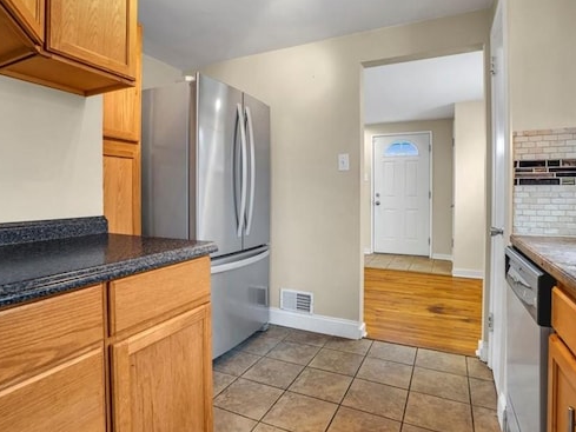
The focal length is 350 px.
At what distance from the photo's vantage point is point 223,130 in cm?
225

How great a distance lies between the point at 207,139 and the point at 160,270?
1229mm

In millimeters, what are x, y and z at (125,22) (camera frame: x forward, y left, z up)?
(1302, 638, 757)

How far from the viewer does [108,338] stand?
943 millimetres

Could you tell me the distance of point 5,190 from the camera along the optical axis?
3.97 feet

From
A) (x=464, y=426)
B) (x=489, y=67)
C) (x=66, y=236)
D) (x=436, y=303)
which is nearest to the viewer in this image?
(x=66, y=236)

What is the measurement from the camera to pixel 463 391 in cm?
198

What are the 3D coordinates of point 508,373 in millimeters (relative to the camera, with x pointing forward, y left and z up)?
(1549, -917, -657)

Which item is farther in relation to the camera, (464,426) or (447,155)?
(447,155)

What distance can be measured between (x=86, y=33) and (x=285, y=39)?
1768 millimetres

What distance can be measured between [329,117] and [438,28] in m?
0.91

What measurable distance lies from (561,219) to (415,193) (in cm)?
443

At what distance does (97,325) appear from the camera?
91cm

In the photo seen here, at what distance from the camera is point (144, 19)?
227cm

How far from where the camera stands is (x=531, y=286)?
3.68ft

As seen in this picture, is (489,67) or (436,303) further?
(436,303)

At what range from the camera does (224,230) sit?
228 centimetres

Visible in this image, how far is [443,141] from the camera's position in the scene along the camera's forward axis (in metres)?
5.57

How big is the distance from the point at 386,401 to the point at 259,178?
1.64 metres

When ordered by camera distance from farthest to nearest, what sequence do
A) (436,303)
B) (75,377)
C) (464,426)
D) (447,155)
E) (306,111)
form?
(447,155) > (436,303) > (306,111) > (464,426) > (75,377)

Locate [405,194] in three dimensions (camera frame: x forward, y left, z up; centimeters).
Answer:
(591, -194, 36)

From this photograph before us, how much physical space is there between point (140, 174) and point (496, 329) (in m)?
2.31

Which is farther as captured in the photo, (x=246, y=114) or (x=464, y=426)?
(x=246, y=114)
